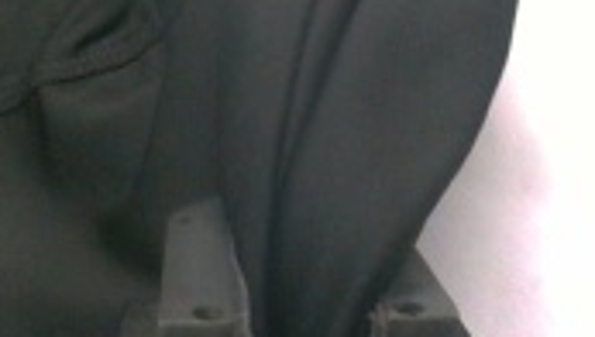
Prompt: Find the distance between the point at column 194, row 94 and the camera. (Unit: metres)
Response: 0.120 metres.

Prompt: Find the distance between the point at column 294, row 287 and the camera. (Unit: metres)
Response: 0.093 metres.

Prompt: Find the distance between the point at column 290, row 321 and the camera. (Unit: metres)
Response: 0.092 metres.

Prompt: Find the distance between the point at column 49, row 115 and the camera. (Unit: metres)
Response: 0.162 metres.

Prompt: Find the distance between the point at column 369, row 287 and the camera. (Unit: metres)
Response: 0.089 metres.

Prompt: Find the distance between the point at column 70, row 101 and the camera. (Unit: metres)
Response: 0.163 metres.

